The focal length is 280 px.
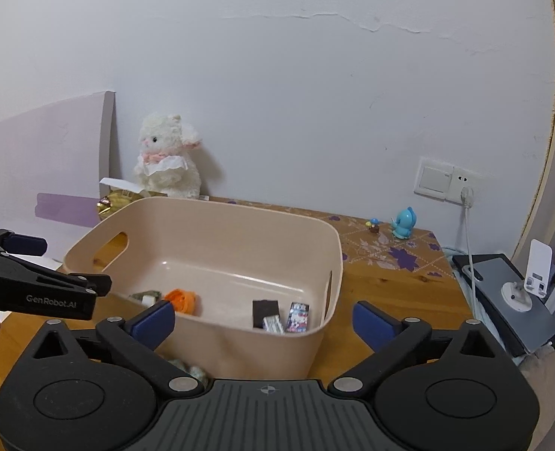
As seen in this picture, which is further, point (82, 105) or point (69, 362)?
point (82, 105)

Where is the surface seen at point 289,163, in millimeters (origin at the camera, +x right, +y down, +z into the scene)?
(27, -138, 616)

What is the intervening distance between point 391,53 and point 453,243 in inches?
19.05

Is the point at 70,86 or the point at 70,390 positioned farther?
the point at 70,86

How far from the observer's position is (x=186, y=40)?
512mm

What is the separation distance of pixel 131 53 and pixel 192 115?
25.3cm

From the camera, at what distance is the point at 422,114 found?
0.509m

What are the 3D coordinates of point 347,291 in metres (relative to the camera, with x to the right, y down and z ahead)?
(0.108, 0.099, 0.410)

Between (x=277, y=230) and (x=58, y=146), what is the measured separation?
28.47 inches

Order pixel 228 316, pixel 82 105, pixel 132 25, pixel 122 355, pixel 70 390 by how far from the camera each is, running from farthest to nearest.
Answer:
pixel 82 105 > pixel 132 25 > pixel 228 316 > pixel 122 355 > pixel 70 390

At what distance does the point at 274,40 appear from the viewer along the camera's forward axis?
493mm

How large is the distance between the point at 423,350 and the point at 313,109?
556 millimetres

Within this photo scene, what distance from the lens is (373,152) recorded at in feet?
1.868

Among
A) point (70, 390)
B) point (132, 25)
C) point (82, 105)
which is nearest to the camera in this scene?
point (70, 390)

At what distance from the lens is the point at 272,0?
0.448 m

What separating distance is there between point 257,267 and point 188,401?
1.154 feet

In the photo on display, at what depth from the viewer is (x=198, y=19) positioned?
1.591 ft

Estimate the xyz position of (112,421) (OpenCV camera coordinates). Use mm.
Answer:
(-32, 38, 37)

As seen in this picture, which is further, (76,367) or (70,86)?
(70,86)

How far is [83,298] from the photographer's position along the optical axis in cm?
13.3

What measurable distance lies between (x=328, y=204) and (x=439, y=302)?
339 millimetres

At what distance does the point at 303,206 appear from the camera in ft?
2.153

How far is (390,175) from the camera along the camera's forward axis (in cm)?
58.5
